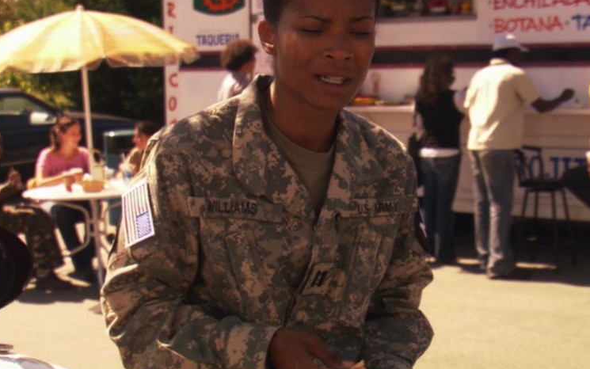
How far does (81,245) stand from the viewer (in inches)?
333

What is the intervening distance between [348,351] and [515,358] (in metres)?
4.16

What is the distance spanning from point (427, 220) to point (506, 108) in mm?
1505

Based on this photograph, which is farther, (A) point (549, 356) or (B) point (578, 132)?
(B) point (578, 132)

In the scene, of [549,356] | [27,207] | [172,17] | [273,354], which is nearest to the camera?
[273,354]

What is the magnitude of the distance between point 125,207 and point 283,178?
34cm

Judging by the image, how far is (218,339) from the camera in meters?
1.91

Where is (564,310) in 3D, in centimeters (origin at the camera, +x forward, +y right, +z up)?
(703, 191, -90)

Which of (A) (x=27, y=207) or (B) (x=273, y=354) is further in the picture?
(A) (x=27, y=207)

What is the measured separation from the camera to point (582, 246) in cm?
917

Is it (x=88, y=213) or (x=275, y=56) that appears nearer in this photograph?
(x=275, y=56)

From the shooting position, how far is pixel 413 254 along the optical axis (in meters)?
2.21

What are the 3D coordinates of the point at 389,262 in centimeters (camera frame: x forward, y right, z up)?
(219, 21, -17)

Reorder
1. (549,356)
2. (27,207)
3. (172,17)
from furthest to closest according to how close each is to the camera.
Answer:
(172,17) > (27,207) > (549,356)

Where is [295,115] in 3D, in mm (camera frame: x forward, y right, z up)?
(2100, 1, 150)

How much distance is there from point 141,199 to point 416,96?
6.78 metres

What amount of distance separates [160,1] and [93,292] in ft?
38.1

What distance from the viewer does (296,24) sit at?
200 cm

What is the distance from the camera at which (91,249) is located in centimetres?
844

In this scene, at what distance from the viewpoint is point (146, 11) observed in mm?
18691

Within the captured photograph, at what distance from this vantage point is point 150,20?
18728mm

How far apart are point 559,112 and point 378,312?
645cm

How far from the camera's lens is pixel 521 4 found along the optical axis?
852cm
